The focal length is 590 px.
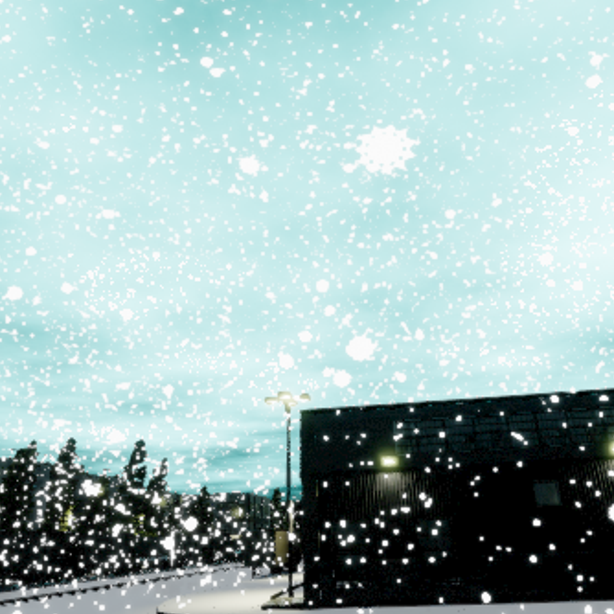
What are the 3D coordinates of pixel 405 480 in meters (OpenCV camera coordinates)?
(4.23, 7.50, 24.96)

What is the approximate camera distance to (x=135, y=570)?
68.4m

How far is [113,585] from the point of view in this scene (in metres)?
48.6

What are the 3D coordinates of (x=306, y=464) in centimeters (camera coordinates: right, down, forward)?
(3, 698, 2570)

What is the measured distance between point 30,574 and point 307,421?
36.7 metres

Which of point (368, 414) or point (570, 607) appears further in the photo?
point (368, 414)

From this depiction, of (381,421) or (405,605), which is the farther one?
(381,421)

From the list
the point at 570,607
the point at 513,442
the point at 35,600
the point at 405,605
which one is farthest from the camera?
the point at 35,600

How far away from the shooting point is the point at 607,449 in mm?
24093

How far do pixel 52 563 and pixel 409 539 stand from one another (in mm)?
40754

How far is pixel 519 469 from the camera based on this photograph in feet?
80.0

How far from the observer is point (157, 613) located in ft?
87.2

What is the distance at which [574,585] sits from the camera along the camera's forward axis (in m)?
22.6

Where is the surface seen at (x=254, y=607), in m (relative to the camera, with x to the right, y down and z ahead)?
(-2.16, 12.99, 25.52)

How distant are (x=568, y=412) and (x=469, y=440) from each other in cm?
439

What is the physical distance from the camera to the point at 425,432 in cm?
2568

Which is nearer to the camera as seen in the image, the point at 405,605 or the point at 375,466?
the point at 405,605

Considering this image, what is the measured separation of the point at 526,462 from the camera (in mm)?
24437

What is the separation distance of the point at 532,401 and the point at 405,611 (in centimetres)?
998

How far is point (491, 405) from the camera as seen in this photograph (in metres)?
25.5

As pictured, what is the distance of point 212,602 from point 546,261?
29.6 metres

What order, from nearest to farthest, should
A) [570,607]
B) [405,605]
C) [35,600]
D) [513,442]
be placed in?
[570,607]
[405,605]
[513,442]
[35,600]

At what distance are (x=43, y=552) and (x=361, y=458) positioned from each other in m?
38.5
